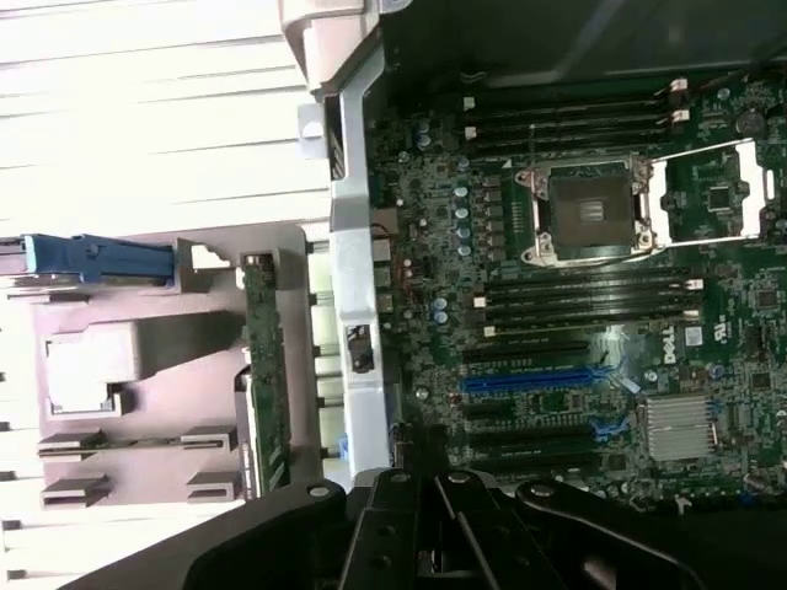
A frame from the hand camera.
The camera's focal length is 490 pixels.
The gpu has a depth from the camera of 31 centimeters.
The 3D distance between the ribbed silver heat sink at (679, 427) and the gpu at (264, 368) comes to 29 centimeters.
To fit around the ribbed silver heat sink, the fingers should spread 4 centimeters.
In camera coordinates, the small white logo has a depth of 34 centimeters.
